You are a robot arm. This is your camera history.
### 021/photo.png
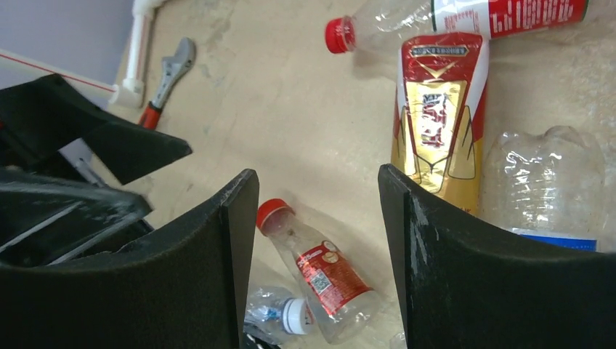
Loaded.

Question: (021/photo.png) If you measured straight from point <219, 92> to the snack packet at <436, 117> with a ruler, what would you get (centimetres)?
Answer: 41.7 cm.

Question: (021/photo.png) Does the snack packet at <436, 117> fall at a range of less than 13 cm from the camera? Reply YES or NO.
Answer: NO.

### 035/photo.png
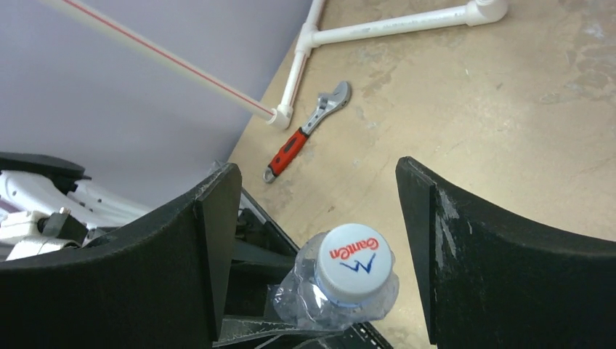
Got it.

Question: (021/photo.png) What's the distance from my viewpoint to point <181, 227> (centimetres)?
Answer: 8.8 cm.

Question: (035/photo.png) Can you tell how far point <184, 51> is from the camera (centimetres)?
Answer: 61.9 cm.

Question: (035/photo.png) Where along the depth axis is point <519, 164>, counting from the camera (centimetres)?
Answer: 42.9 cm.

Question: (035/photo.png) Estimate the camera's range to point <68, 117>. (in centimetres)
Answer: 53.3 cm.

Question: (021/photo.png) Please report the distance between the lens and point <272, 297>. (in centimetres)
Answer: 34.1 cm.

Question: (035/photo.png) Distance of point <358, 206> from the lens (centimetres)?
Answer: 56.8 cm.

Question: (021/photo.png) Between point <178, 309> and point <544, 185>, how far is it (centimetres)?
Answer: 28.1 cm.

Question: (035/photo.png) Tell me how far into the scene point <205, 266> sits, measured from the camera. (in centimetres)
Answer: 11.2 cm.

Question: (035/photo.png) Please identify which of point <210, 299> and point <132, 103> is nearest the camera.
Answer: Point <210, 299>.

